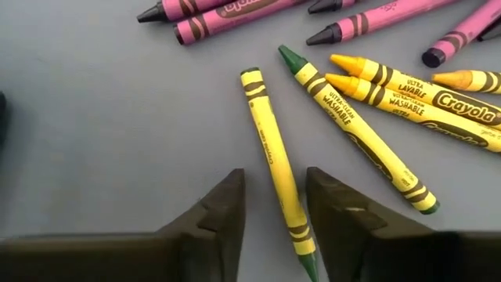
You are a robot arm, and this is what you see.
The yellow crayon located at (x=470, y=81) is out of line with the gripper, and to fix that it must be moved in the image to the left.
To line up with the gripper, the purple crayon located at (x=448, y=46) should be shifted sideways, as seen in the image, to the left.
